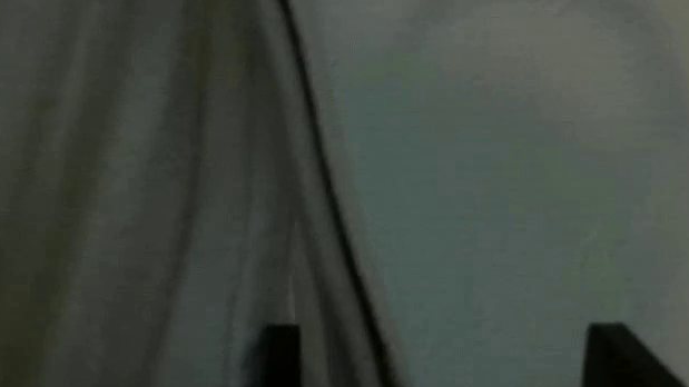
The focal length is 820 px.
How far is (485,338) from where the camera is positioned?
8.47 inches

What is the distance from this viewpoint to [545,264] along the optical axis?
22.7cm

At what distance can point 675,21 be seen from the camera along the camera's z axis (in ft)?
0.874

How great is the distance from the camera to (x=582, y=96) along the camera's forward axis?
0.256 metres

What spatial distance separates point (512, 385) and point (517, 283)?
3.0 cm

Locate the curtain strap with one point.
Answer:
(324, 218)

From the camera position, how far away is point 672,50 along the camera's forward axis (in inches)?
10.27

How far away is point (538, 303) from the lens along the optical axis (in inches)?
8.70

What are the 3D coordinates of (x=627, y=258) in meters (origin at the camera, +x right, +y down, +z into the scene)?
(0.077, 0.018, 0.226)

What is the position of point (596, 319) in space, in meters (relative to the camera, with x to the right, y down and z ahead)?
(0.066, 0.034, 0.217)

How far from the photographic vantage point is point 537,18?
0.888ft

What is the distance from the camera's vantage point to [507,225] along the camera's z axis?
234 mm
